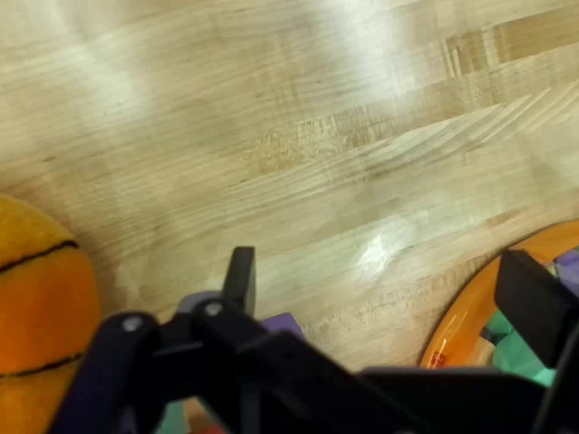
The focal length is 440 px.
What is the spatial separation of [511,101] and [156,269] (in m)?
0.272

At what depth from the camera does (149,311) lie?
0.277 metres

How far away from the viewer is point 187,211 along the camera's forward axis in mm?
273

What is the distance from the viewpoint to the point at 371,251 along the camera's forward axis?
0.309 m

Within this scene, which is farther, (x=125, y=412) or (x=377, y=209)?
(x=377, y=209)

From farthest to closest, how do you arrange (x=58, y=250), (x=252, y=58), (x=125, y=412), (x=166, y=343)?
1. (x=252, y=58)
2. (x=58, y=250)
3. (x=166, y=343)
4. (x=125, y=412)

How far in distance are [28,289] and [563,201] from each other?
1.198 feet

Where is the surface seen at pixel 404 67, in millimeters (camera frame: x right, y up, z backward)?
(77, 99, -293)

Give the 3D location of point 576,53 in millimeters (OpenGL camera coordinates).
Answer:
(212, 121, -325)

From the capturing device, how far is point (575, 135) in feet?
1.105

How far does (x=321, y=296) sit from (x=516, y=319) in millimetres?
170

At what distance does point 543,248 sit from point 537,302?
0.681 ft

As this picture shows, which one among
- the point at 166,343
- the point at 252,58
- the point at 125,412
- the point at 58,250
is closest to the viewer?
the point at 125,412

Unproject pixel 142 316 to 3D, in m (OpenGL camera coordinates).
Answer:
(-0.036, -0.024, -0.109)

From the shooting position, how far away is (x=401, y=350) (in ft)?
1.079

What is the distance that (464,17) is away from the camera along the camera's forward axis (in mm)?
298

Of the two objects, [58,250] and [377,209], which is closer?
[58,250]

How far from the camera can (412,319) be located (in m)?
0.327

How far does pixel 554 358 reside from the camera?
0.127 m

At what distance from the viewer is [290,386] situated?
3.21 inches

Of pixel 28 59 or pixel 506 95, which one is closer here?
pixel 28 59

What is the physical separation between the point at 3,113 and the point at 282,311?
200mm

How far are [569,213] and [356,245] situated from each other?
183 millimetres
